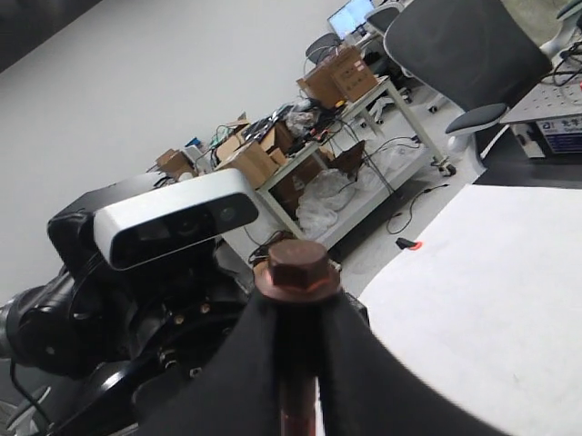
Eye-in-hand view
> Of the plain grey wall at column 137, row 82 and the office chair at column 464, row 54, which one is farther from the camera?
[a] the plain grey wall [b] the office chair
a
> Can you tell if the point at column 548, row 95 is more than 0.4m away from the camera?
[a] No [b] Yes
b
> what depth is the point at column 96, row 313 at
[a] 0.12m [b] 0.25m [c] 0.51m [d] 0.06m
b
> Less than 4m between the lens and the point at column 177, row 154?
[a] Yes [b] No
a
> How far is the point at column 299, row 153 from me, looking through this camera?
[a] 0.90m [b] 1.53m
b
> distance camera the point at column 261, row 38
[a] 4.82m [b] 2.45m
b
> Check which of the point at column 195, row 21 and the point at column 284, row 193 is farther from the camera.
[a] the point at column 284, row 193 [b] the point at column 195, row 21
b
